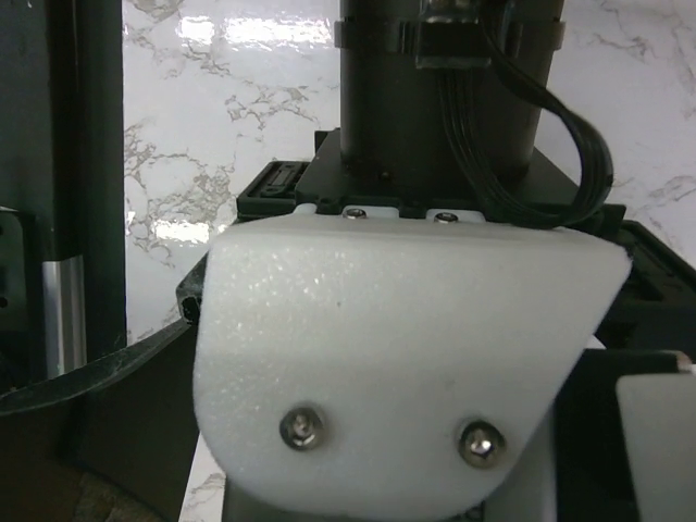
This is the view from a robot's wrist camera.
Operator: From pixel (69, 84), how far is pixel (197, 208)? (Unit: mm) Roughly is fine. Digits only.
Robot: 98
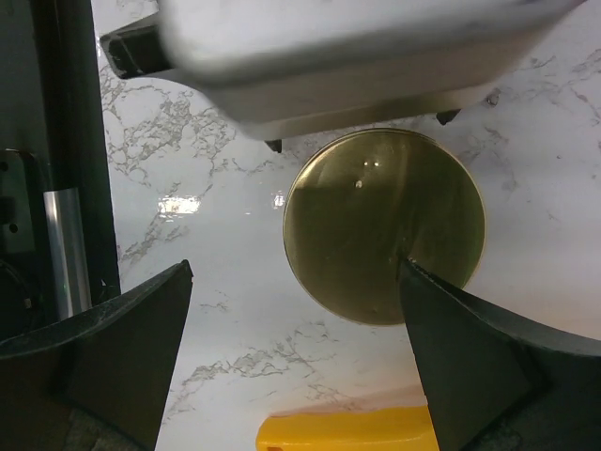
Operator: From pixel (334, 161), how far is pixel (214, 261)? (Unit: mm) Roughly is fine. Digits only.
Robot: 120
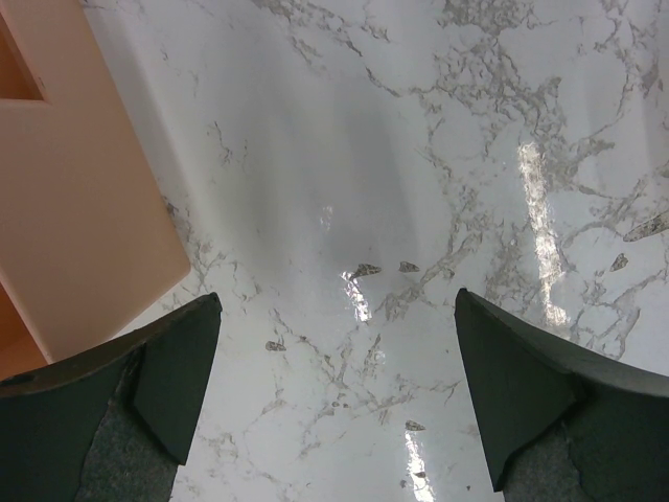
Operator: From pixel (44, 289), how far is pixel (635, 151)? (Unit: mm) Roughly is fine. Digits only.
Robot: 219
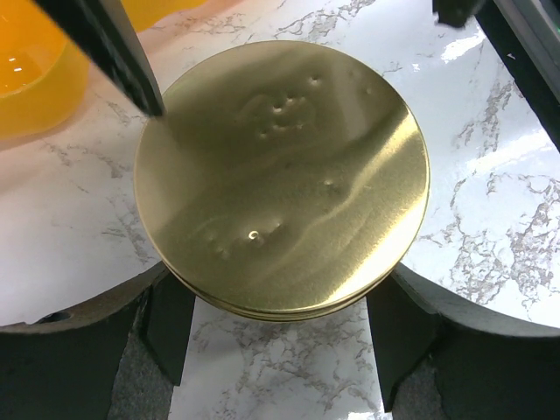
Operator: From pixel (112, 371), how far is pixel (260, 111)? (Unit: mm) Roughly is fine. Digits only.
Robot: 74
